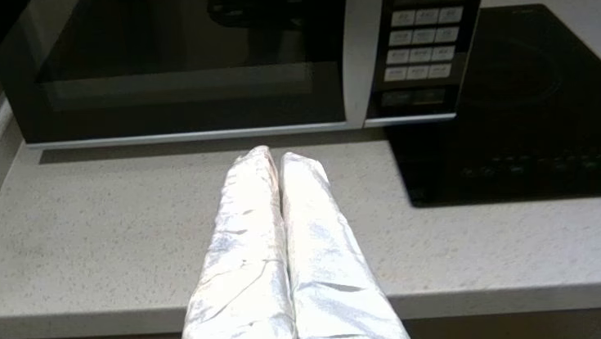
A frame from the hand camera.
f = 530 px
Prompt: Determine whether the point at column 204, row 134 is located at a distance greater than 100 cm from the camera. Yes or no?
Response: No.

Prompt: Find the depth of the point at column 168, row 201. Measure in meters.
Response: Estimated at 0.56 m.

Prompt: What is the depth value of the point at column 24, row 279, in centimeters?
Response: Depth: 49 cm.

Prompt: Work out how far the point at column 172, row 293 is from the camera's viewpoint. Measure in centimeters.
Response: 48 cm or so.

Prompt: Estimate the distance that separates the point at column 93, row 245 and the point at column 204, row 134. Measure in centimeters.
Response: I get 17 cm.

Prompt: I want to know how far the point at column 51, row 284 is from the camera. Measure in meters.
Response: I'd say 0.48 m.

